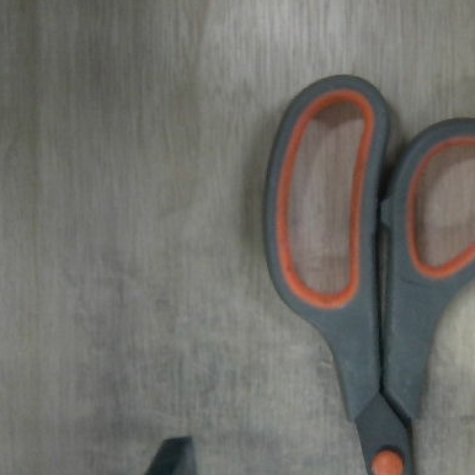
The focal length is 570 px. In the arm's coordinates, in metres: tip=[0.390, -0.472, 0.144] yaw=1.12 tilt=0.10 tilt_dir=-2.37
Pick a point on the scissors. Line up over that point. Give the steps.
Scissors: at (371, 315)
Where the gripper would land: (367, 422)
Gap right in the picture: about 0.002 m
Gap up in the picture: about 0.034 m
Picture right, in the arm's axes = (cos(yaw), sin(yaw)) = (cos(1.12), sin(1.12)) = (0.436, 0.900)
Picture up, in the arm's axes = (-sin(yaw), cos(yaw)) = (-0.900, 0.436)
Move = gap right * picture right + gap up * picture up = 0.002 * (0.436, 0.900) + 0.034 * (-0.900, 0.436) = (-0.030, 0.017) m
Goal = tip + move = (0.390, -0.472) + (-0.030, 0.017) = (0.360, -0.455) m
Distance to move = sqrt((-0.030)^2 + 0.017^2) = 0.034 m
Lined up before the move (within 0.02 m)? 0.034 >= 0.02, so no
